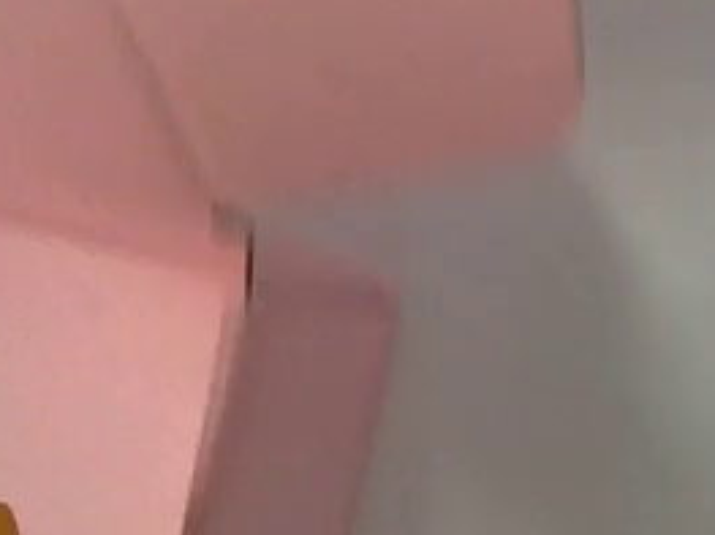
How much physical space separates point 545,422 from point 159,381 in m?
0.05

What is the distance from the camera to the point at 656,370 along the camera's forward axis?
120 mm

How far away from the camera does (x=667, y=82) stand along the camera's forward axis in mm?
119

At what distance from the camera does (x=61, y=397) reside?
152mm

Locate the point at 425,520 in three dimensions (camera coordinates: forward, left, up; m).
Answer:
(0.130, -0.008, -0.030)

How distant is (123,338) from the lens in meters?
0.15

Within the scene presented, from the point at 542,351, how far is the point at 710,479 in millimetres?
23

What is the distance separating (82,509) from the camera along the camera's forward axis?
0.15 m

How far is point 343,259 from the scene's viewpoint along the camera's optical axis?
0.14 meters

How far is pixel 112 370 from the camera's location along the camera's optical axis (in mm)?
149

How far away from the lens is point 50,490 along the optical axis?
5.98 inches

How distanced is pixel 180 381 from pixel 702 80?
7.7cm

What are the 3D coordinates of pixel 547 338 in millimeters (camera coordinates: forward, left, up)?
(125, -22, -8)

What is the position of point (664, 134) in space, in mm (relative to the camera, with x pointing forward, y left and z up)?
(120, -35, 15)

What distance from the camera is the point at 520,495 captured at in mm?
126

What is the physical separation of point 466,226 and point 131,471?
5.6 centimetres
